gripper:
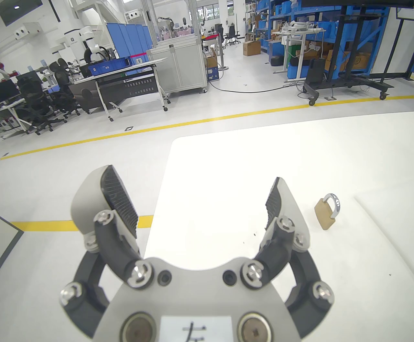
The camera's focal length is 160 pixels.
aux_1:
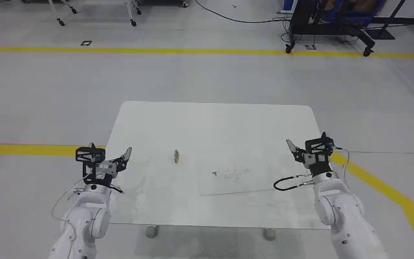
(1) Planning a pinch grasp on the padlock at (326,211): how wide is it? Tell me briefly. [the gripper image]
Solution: 37 mm
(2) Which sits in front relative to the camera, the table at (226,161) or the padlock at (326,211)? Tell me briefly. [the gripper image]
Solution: Should be the padlock.
